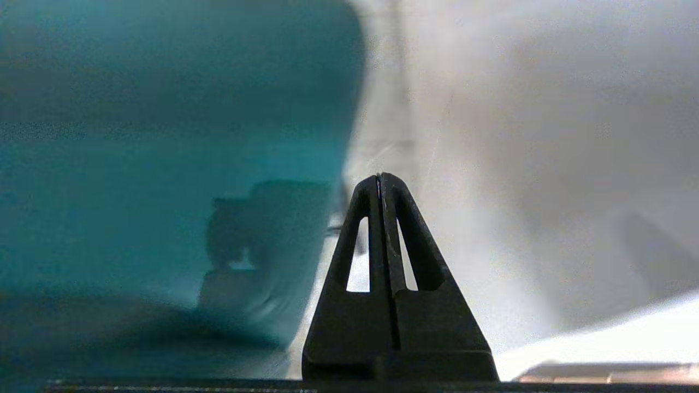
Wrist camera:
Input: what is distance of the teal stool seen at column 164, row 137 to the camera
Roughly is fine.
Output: From where the picture was taken, the teal stool seen at column 164, row 137 is about 23 cm away.
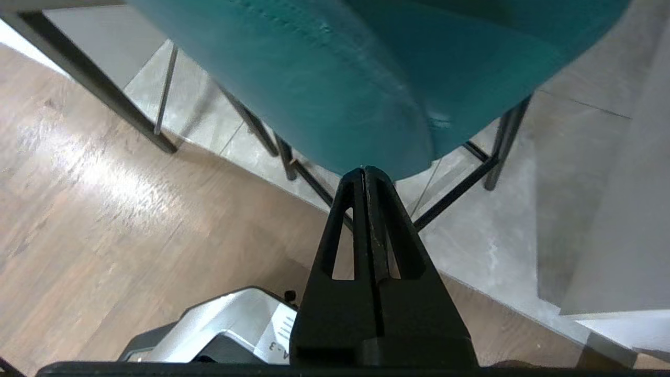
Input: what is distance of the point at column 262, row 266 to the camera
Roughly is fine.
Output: From where the picture was taken, the point at column 262, row 266 is about 90 cm away.
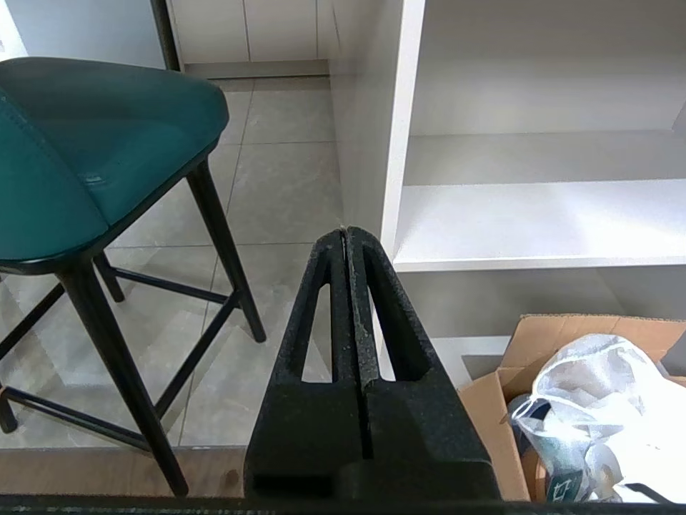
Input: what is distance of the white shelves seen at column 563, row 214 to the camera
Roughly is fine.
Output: From where the picture was taken, the white shelves seen at column 563, row 214 is about 67 cm away.
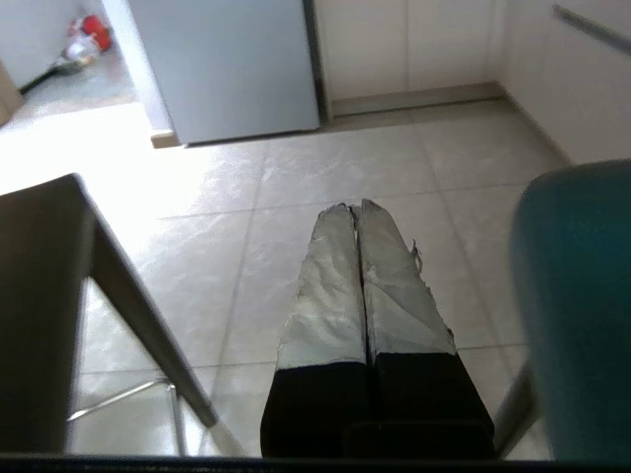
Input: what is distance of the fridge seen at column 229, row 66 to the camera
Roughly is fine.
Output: From where the picture was taken, the fridge seen at column 229, row 66 is about 169 cm away.
